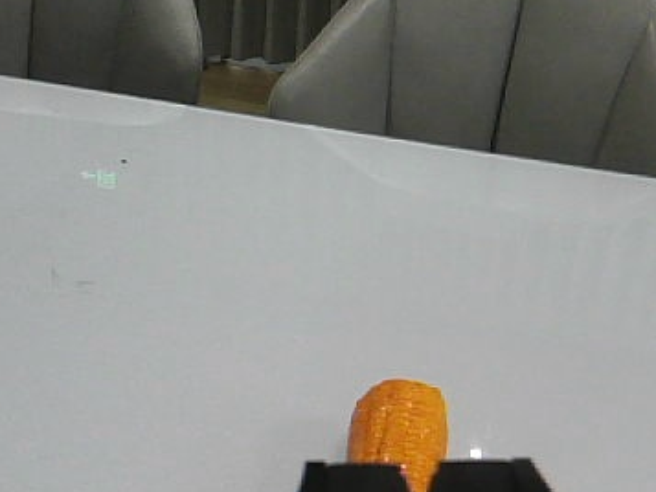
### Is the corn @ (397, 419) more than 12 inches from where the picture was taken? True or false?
true

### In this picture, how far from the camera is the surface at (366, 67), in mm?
~1025 millimeters

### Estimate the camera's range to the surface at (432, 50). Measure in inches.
~40.7 inches

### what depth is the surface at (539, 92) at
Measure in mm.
~1018 millimeters

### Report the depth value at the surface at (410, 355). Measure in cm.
~51.1 centimeters

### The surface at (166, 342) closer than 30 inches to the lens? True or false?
true

